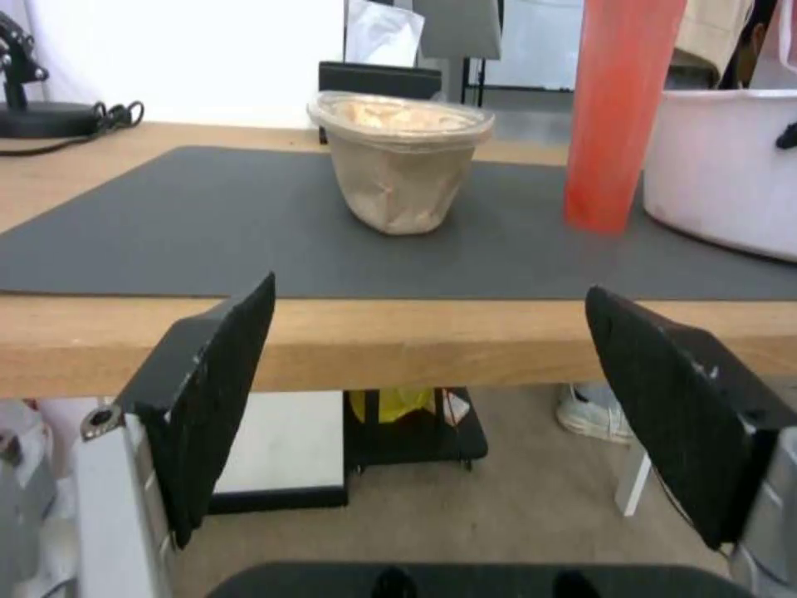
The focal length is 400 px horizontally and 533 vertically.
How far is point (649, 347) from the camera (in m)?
0.095
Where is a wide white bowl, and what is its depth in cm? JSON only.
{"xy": [722, 175], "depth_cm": 32.5}
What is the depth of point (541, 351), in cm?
21.6
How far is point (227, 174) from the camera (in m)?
0.433
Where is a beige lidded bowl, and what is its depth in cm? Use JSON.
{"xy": [398, 158], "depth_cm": 26.0}
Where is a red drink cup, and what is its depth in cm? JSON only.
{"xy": [619, 109], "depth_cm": 31.5}
